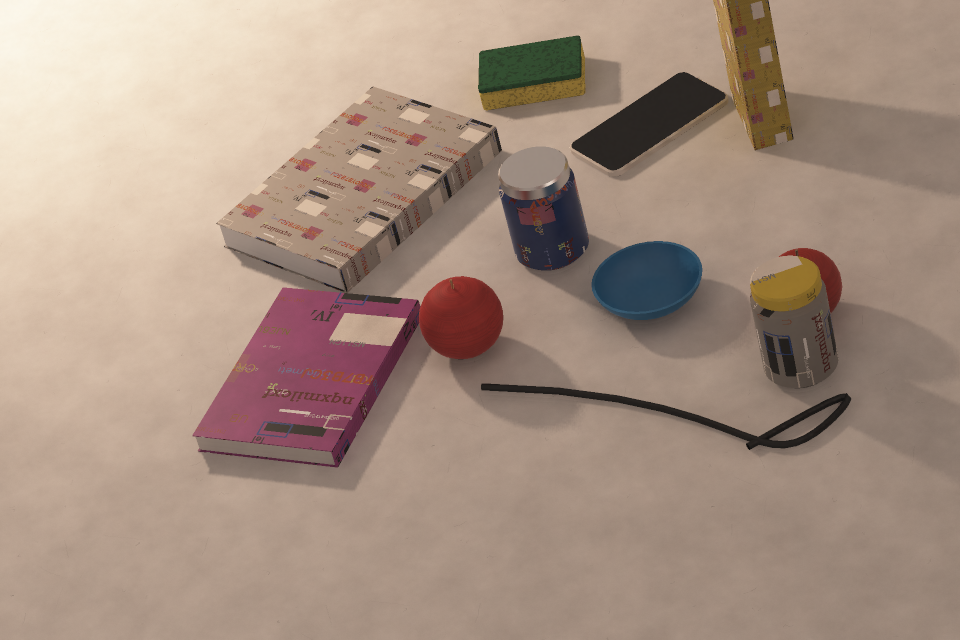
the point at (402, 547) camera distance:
2.88 m.
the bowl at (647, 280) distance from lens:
3.08 m.
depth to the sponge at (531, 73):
3.34 m.
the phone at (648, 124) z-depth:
3.27 m.
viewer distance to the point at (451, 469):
2.94 m.
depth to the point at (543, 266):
3.12 m.
